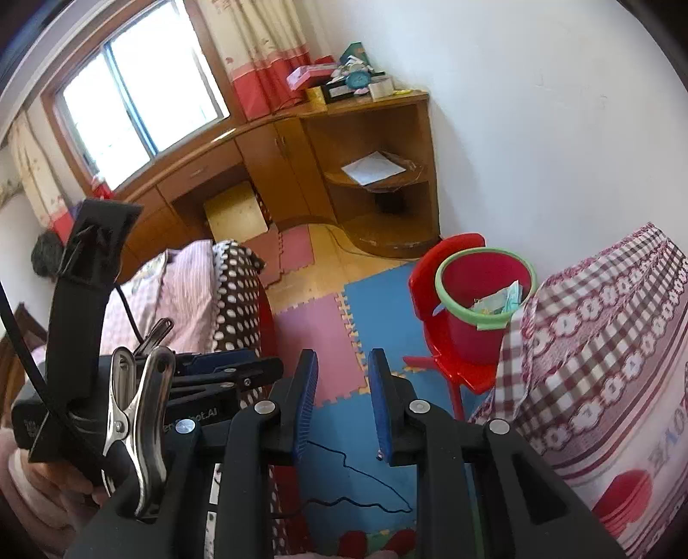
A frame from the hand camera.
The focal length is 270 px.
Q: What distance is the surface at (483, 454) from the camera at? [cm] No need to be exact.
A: 6
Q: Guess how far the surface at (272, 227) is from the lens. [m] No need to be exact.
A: 1.92
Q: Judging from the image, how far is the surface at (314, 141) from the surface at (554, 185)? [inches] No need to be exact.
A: 42
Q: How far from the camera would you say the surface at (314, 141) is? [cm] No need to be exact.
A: 113
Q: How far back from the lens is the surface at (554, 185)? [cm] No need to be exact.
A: 43
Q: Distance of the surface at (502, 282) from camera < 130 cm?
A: yes
